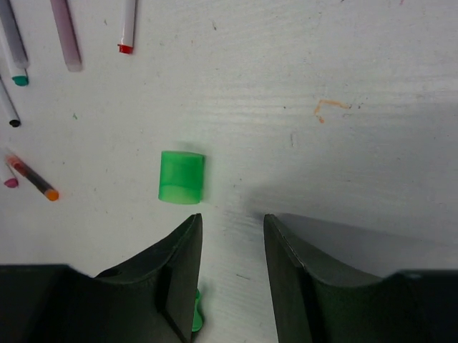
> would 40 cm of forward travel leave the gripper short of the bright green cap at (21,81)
No.
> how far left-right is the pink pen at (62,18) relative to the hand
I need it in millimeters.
Left: 142 mm.
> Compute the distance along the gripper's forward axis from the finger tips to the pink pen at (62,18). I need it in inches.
6.6 in.
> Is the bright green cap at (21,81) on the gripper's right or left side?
Left.
